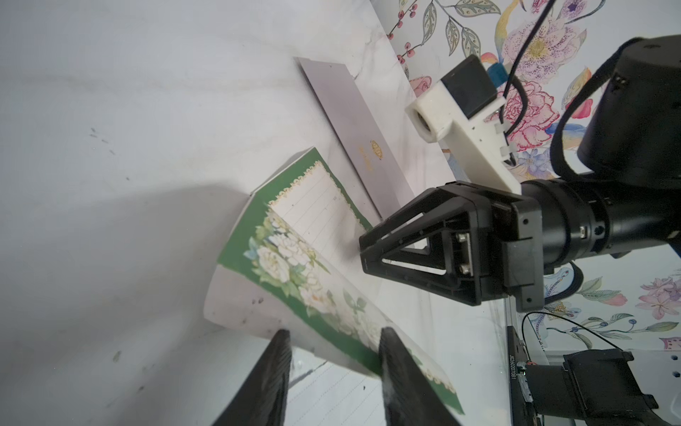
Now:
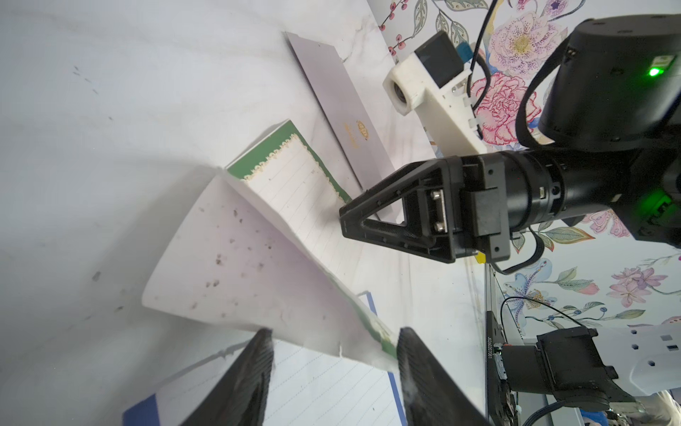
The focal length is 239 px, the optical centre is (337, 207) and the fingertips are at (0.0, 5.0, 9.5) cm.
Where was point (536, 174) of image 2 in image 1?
[575, 207]
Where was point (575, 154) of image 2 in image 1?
[623, 188]
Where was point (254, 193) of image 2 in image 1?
[280, 218]
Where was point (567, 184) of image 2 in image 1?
[613, 218]
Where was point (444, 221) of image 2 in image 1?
[470, 264]
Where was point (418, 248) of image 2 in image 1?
[441, 288]
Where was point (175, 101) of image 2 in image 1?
[192, 147]
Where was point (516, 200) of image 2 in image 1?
[552, 235]
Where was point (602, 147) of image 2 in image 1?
[657, 184]
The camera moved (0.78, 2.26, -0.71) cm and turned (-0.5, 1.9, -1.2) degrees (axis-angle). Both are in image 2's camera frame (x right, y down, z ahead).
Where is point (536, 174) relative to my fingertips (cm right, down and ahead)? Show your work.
In image 1: (575, 207)
Lens distortion: small
Without the rotation = (575, 207) rotated by (0.5, -1.9, 1.2) degrees = (560, 210)
Shift in y = 210 - 174 = 36 px
Pixels from centre = 210 - 207 = 3 px
Depth = (focal length * move down - pixels from centre * move ahead) / shift = (239 * 2.26 - 3 * (-0.71)) / 36 = (540.14 - (-2.13)) / 36 = 542.27 / 36 = 15.1 cm
Right of the camera = (x - centre x) * depth / focal length = (536 - 337) * 15.1 / 239 = 12.6 cm
Down from the camera = (y - centre y) * depth / focal length = (174 - 207) * 15.1 / 239 = -2.1 cm
Offset = (right, down, depth) - fingertips = (12.6, -2.1, 15.1) - (0.0, 5.0, 9.5) = (12.6, -7.1, 5.6) cm
Is that point where the fingertips would close? no
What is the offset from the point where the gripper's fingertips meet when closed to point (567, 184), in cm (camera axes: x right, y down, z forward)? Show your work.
In image 1: (613, 218)
Lens distortion: small
Without the rotation = (613, 218) rotated by (0.5, -1.9, 1.2) degrees = (595, 221)
Shift in y = 221 - 184 = 37 px
Pixels from centre = 221 - 207 = 14 px
Depth = (focal length * move down - pixels from centre * move ahead) / shift = (239 * 2.26 - 14 * (-0.71)) / 37 = (540.14 - (-9.94)) / 37 = 550.08 / 37 = 14.9 cm
Right of the camera = (x - centre x) * depth / focal length = (567 - 337) * 14.9 / 239 = 14.3 cm
Down from the camera = (y - centre y) * depth / focal length = (184 - 207) * 14.9 / 239 = -1.4 cm
Offset = (right, down, depth) - fingertips = (14.3, -1.4, 14.9) - (0.0, 5.0, 9.5) = (14.3, -6.4, 5.4) cm
Is that point where the fingertips would close? no
